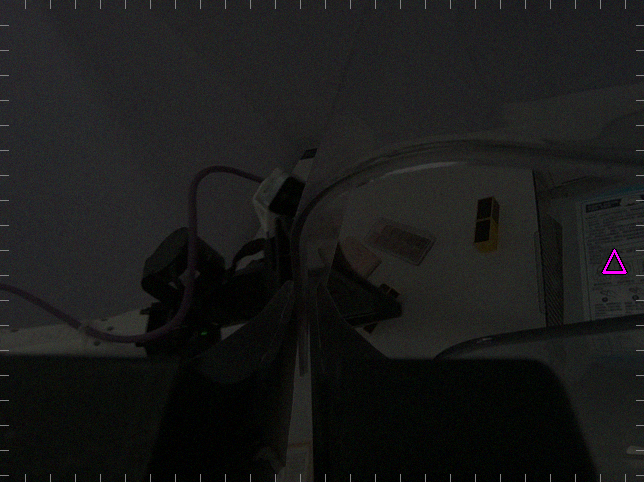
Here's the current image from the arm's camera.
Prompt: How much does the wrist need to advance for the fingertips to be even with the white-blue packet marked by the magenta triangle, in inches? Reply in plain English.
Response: 2.9 inches ahead.

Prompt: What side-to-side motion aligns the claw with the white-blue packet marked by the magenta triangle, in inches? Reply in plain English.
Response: That's 7.8 inches right.

